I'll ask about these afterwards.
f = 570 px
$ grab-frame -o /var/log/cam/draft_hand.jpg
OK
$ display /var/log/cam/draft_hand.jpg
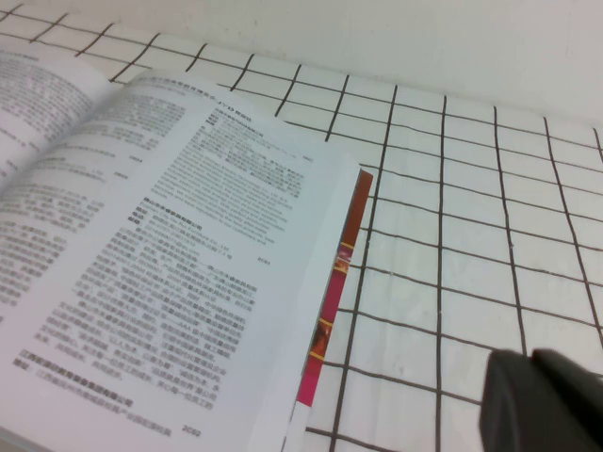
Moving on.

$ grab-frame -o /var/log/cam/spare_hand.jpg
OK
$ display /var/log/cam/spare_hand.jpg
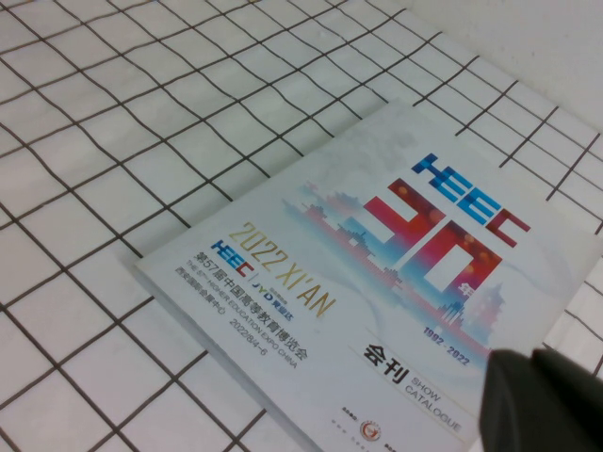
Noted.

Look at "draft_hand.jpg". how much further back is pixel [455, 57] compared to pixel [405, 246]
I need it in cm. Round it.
17
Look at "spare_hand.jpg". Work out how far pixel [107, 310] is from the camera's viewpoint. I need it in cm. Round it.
34
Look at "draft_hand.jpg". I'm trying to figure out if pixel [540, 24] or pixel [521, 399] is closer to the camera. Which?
pixel [521, 399]
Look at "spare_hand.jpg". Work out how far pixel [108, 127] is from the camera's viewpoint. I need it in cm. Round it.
43
